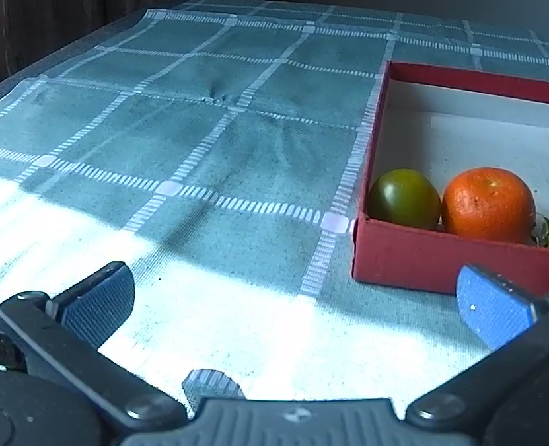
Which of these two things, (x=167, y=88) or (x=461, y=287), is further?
(x=167, y=88)

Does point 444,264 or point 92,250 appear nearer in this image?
point 444,264

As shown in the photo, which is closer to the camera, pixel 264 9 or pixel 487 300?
pixel 487 300

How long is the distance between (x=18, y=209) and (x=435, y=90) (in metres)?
0.278

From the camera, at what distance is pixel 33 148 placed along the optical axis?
0.290 metres

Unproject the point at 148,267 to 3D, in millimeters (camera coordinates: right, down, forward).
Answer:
(-55, 20, 209)

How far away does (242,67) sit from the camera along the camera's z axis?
1.325 feet

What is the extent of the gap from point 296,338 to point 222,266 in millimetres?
51

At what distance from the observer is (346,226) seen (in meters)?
0.236

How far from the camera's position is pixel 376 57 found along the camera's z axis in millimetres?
429

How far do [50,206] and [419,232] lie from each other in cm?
18.3

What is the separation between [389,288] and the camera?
203 mm

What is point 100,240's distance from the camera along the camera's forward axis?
8.74 inches

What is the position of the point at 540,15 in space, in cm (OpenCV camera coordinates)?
(63.6, -47.4, 97.0)

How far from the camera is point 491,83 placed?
31.3 cm

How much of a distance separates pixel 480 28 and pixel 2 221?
0.565 m

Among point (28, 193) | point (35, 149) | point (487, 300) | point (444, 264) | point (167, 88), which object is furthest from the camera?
point (167, 88)

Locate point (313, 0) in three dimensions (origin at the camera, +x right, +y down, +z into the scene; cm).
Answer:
(10.4, -60.4, 124.2)

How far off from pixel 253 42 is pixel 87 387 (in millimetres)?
440

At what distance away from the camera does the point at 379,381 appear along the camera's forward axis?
0.543 feet

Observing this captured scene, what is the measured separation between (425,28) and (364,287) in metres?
0.433

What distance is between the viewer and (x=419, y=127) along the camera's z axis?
31.2 centimetres

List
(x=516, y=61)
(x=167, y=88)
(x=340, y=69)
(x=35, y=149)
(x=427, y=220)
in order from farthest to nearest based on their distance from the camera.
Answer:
(x=516, y=61)
(x=340, y=69)
(x=167, y=88)
(x=35, y=149)
(x=427, y=220)
